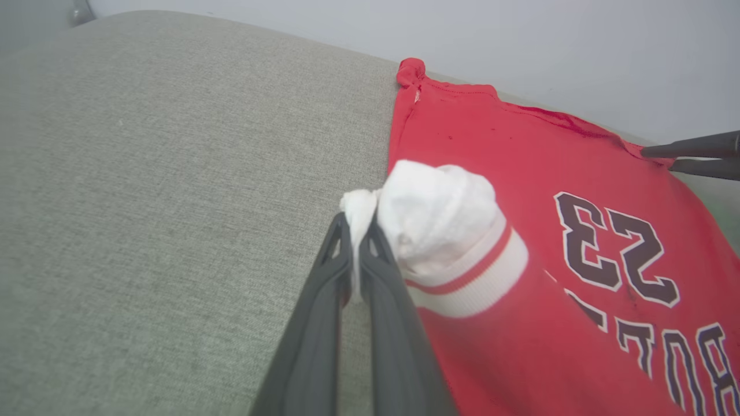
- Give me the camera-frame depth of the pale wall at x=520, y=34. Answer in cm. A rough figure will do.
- approximately 48 centimeters
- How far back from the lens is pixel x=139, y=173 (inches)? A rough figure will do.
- approximately 7 inches
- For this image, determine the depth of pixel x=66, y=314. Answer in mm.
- approximately 123 millimeters
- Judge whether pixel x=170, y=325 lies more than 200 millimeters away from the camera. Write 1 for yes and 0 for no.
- 0
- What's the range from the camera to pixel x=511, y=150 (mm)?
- approximately 268 millimeters
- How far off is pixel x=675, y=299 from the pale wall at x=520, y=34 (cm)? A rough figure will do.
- approximately 47 centimeters
